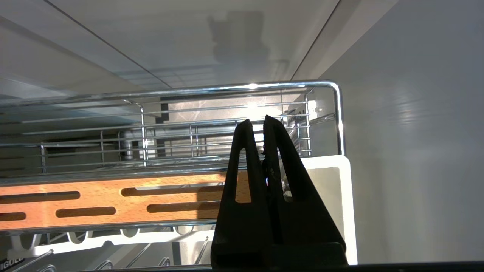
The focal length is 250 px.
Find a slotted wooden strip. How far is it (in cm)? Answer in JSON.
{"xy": [100, 193], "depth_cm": 24.6}
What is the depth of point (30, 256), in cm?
31.7
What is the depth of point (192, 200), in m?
0.24
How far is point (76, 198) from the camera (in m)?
0.25
